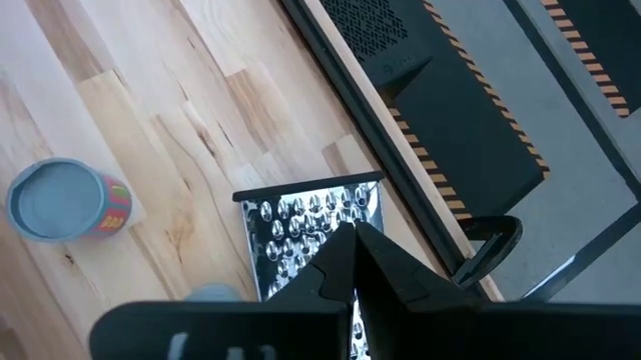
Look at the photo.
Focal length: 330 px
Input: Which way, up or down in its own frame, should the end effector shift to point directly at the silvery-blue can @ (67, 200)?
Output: It's down.
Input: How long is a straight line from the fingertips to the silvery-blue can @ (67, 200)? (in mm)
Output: It's 259 mm.
